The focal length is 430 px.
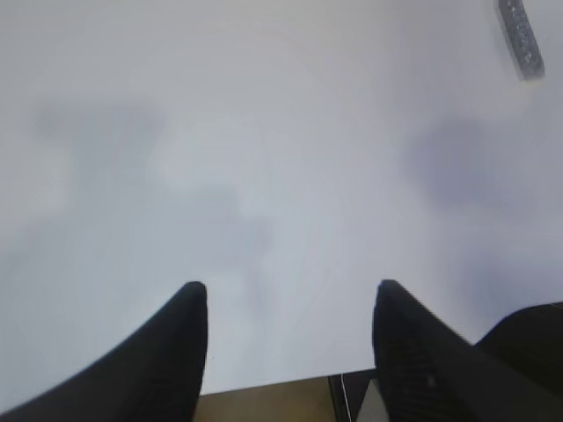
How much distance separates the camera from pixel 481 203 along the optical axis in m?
0.316

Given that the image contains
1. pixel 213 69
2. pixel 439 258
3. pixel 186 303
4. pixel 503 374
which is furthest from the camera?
pixel 213 69

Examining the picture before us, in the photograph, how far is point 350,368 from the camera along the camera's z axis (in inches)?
11.97

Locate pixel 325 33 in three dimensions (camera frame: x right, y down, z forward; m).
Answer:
(0.034, -0.128, 0.340)

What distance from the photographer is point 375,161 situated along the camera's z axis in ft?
1.066

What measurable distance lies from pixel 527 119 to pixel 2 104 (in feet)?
1.334

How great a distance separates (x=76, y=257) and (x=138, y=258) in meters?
0.047

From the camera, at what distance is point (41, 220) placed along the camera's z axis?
33.6 centimetres

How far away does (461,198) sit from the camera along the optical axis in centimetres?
31.8

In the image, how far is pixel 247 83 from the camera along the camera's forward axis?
1.113 feet

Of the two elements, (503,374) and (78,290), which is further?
(78,290)

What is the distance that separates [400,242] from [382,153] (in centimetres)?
6.7

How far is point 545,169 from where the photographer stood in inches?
12.46

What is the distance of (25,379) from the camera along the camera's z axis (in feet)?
1.042

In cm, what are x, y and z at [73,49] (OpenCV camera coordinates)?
(-16.9, -11.9, 35.3)

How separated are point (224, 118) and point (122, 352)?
0.271 metres

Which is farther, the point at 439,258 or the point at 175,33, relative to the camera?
the point at 175,33

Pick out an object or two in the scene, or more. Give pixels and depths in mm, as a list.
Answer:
- silver glue pen [521, 36]: 320 mm
